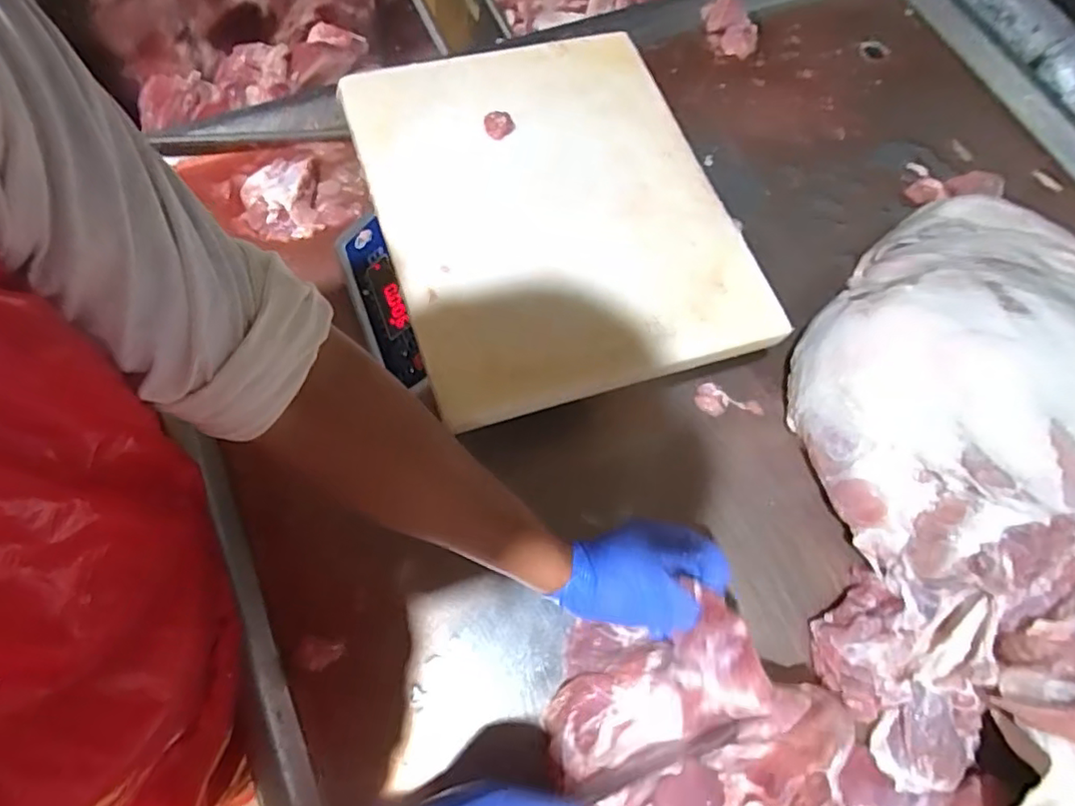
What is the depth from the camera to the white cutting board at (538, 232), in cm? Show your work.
Edges: (517, 45), (623, 389)
Real size parallel to the image plane ≈ 31.8 cm
Size in pixels = sqrt((623 - 517)^2 + (389 - 45)^2) = 360 px
Focal length ≈ 620 px
Depth = focal length * real size / size in pixels = 620 * 31.8 / 360 = 54.8 cm
